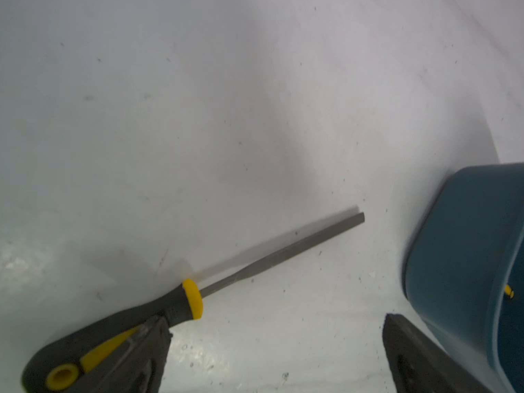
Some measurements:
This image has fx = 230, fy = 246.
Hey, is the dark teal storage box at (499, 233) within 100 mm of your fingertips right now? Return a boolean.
false

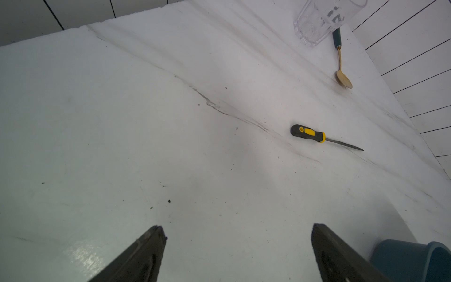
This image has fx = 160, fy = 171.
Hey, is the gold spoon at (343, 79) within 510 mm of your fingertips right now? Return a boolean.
true

